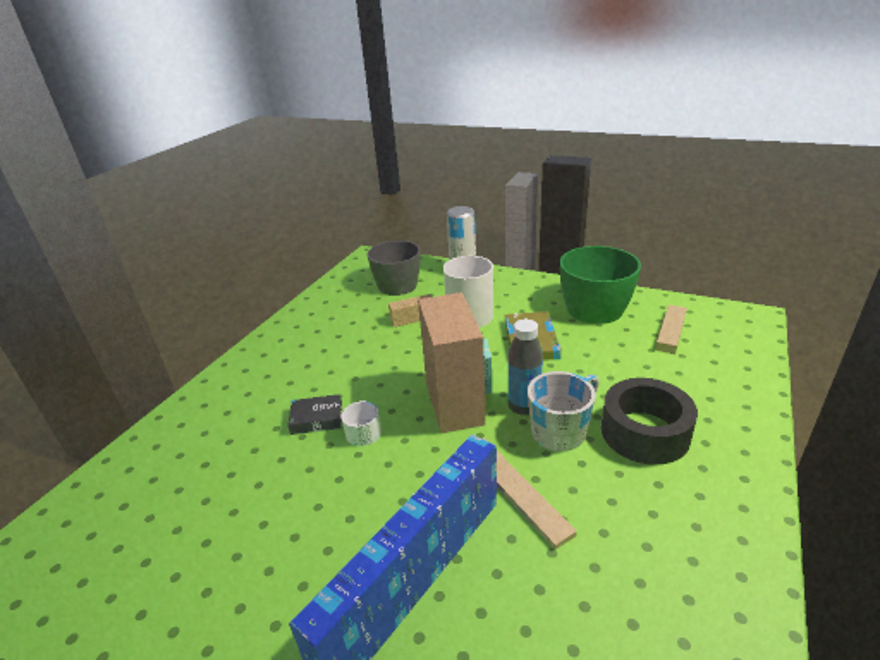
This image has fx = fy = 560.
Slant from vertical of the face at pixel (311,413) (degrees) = 88
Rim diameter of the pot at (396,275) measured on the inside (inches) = 3.7
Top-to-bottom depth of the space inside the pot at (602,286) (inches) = 3.3
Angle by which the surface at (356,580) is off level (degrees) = 0
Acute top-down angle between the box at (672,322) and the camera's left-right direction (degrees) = 63
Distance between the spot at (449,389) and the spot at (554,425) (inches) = 5.4
